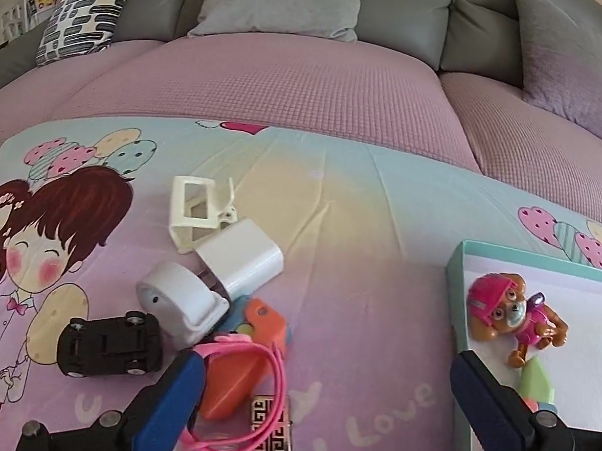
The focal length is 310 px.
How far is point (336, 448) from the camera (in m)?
0.147
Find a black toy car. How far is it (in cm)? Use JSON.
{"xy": [110, 345], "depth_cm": 13.9}
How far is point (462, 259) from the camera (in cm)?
18.7
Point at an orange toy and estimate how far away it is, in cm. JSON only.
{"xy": [230, 380], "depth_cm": 14.6}
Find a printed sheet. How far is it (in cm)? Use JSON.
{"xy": [368, 283], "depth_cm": 20.8}
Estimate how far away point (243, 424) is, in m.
0.150
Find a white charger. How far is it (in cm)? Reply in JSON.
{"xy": [243, 260], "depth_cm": 18.1}
